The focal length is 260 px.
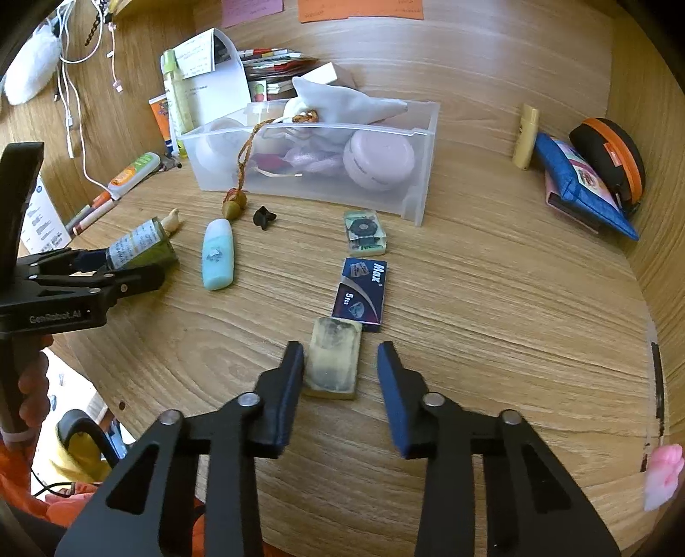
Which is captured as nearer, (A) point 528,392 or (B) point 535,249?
(A) point 528,392

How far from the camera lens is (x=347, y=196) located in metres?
0.215

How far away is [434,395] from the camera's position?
77mm

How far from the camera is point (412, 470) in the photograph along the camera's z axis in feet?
0.297

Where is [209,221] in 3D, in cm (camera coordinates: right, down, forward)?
(-12.2, -6.0, 22.5)

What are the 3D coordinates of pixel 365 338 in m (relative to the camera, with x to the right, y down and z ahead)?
(0.015, 0.028, 0.138)

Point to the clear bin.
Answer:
(423, 170)

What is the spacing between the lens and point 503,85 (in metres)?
0.252

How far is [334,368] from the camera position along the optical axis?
0.116m

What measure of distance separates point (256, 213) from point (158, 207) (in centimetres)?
16.6

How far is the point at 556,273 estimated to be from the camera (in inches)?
6.40

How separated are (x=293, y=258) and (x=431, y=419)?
0.464 feet

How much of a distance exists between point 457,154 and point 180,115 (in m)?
0.449

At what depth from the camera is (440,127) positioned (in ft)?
1.152

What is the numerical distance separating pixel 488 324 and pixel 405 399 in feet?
0.300

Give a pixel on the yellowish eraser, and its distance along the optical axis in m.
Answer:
(335,357), 0.119 m

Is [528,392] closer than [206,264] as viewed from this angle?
Yes

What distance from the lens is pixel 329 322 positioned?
0.132m

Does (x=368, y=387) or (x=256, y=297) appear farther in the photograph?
(x=256, y=297)
